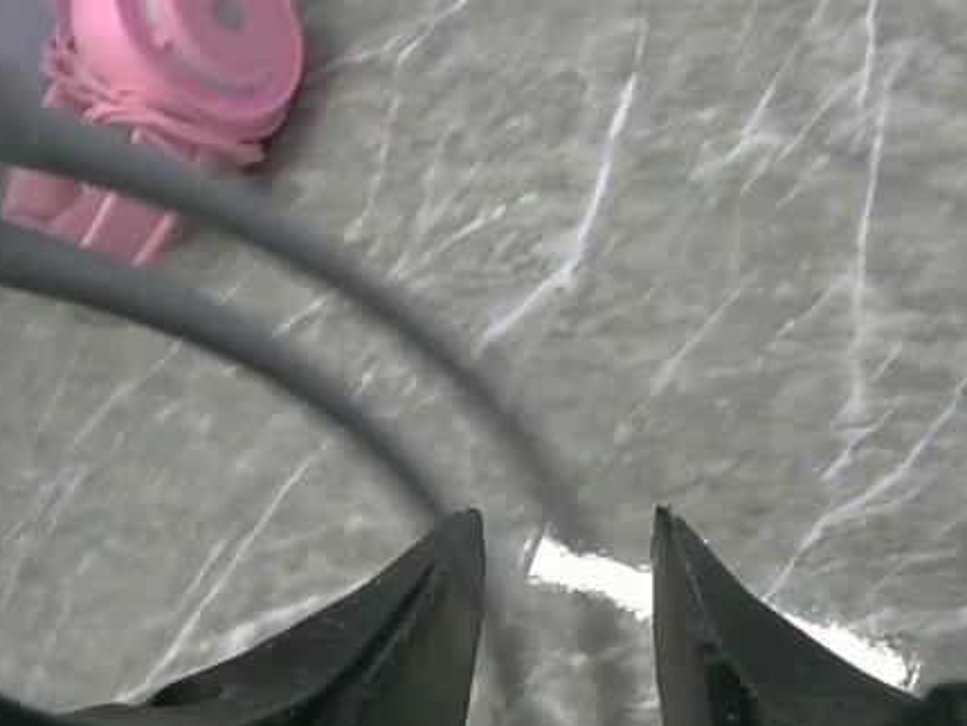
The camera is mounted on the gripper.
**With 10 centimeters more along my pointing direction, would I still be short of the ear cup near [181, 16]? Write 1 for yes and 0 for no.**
1

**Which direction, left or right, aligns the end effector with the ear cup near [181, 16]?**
left

